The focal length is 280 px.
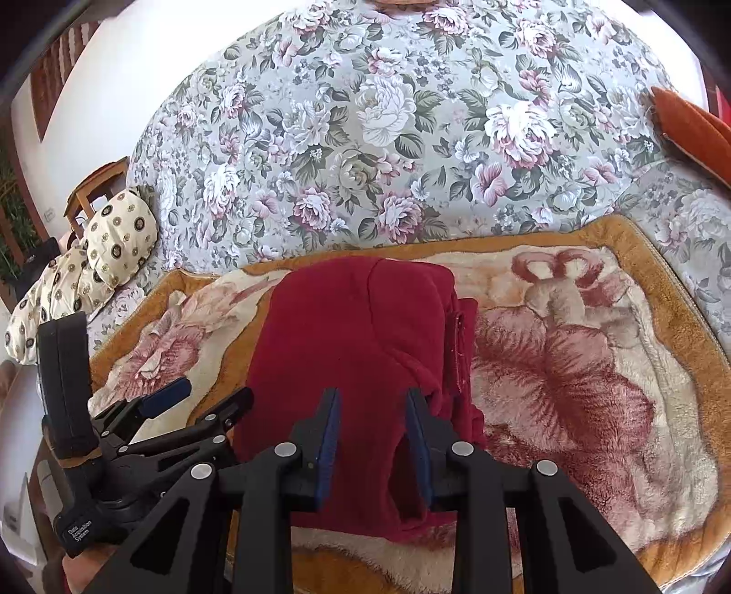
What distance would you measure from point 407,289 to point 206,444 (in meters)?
0.18

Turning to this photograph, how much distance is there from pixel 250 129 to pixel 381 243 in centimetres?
37.5

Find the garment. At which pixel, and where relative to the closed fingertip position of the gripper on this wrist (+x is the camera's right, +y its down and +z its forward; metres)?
(357, 338), offset (-0.009, -0.026, 0.075)

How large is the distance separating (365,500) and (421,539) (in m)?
0.07

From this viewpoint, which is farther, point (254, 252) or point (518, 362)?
point (254, 252)

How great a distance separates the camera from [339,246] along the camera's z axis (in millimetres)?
495

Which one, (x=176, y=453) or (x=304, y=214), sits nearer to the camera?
(x=176, y=453)

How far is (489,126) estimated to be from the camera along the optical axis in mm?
332

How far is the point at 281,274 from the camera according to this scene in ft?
1.63

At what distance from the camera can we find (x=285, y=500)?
6.3 cm

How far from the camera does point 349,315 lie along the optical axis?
0.746ft

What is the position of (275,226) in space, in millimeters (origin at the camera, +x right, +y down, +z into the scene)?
(-178, -189, 503)

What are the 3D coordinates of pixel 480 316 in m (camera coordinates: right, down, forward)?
(0.115, -0.008, 0.274)

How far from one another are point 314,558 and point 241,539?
0.551 ft

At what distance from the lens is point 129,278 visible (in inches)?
20.94

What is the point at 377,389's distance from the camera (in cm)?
16.1

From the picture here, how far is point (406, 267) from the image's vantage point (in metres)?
0.24

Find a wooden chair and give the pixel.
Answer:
(96, 183)

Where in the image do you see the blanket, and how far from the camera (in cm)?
(594,366), 18.4 cm

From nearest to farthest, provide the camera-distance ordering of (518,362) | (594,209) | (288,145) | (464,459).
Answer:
(464,459), (518,362), (594,209), (288,145)
